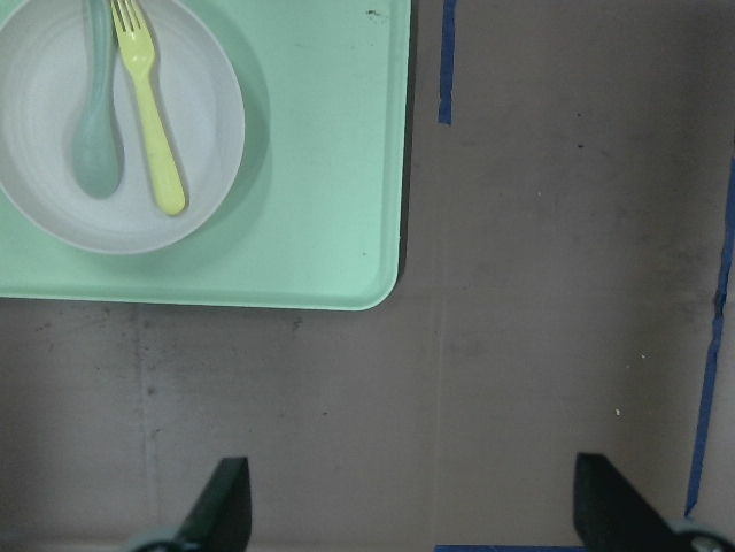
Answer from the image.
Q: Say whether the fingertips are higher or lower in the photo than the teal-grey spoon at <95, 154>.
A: lower
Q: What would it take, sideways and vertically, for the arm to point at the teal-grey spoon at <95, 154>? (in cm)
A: left by 22.8; up by 12.9
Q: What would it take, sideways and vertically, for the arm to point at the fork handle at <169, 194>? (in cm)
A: left by 17.0; up by 9.8
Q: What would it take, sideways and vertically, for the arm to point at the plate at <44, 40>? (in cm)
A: left by 25.8; up by 21.2
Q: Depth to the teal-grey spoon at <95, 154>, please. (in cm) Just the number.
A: 41.6
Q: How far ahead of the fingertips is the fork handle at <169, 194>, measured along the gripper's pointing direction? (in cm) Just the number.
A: 26.5
